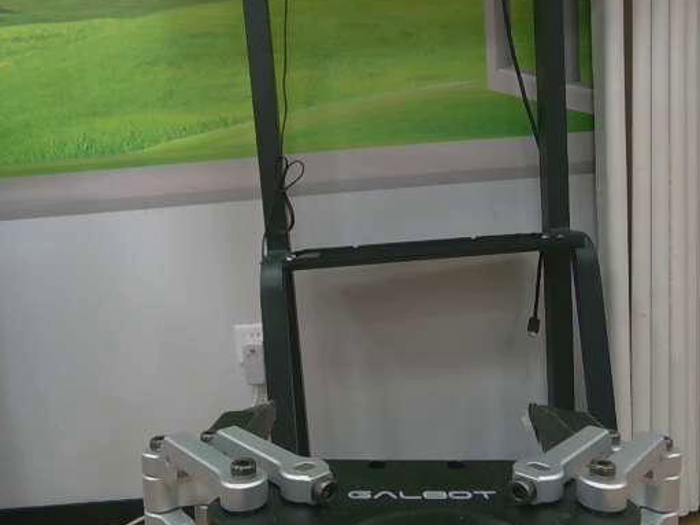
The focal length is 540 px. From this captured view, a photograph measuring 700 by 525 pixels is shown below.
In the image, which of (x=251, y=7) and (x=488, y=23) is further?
(x=488, y=23)

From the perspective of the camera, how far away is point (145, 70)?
1.106 metres

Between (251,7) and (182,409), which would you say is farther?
(182,409)

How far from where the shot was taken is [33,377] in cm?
117.7

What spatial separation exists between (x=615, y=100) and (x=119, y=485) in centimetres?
129.3

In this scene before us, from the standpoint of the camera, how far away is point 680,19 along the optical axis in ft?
3.033

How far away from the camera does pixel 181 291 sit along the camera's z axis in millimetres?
1147

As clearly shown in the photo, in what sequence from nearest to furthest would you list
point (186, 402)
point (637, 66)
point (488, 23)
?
1. point (637, 66)
2. point (488, 23)
3. point (186, 402)

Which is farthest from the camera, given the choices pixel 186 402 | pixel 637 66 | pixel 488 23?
pixel 186 402

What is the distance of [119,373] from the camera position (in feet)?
3.837

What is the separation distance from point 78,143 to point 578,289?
3.299 feet

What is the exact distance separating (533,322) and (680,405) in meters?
0.329

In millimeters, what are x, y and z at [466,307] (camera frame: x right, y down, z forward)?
(249, 97, 1128)

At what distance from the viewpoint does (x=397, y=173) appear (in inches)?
43.56

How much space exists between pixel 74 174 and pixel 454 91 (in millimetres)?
792

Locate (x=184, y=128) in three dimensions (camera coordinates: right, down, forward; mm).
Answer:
(-334, -270, 1114)

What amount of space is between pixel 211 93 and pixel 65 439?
2.669 feet

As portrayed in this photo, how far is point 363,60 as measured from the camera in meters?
1.088

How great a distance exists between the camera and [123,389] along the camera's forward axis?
1.173 meters

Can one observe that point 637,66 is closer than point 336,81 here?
Yes

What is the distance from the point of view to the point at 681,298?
3.149 feet

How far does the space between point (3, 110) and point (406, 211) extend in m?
0.836

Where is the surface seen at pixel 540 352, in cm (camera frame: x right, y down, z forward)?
(41.3, 19.6, 113.3)
